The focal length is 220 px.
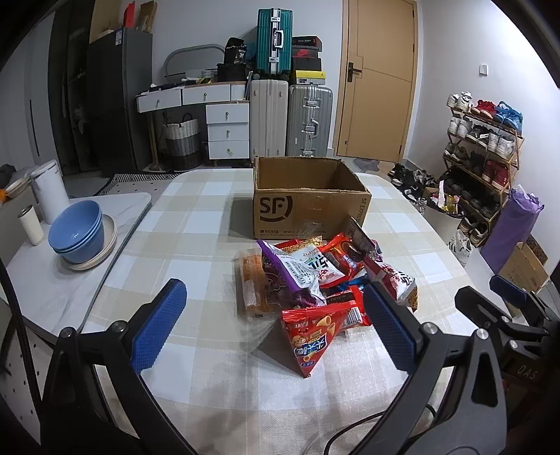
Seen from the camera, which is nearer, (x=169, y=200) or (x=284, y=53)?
(x=169, y=200)

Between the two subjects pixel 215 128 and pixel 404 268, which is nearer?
pixel 404 268

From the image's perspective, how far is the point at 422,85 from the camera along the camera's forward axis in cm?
194.9

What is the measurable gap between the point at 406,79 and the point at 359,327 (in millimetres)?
3096

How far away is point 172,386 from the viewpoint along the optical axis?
187mm

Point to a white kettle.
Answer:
[48,196]

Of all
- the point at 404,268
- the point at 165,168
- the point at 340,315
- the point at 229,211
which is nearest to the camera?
the point at 340,315

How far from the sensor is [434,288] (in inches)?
12.59

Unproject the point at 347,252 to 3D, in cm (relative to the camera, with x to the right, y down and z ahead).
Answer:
(11.9, 5.2, 34.1)

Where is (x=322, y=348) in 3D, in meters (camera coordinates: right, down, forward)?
(0.056, 0.151, 0.219)

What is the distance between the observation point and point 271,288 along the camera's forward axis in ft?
0.961

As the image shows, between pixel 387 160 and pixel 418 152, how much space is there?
49.2 cm

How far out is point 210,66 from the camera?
1738mm

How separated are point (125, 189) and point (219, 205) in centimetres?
176.6

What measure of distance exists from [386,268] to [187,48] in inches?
101.80

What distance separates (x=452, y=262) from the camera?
0.376 meters

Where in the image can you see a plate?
(109, 240)

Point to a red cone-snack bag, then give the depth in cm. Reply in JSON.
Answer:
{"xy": [311, 336], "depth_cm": 21.2}

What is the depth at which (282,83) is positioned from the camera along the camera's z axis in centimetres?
155.3

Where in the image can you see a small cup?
[30,224]

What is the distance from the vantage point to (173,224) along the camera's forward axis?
1.510 feet
